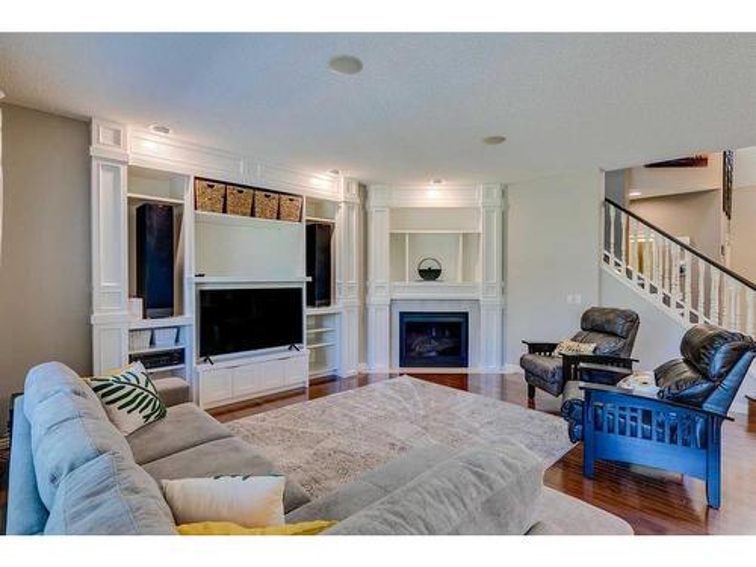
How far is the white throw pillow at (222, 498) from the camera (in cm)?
111.9
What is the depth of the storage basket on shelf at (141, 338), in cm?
361.5
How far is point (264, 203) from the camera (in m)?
4.371
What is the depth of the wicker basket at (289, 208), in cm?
458.2
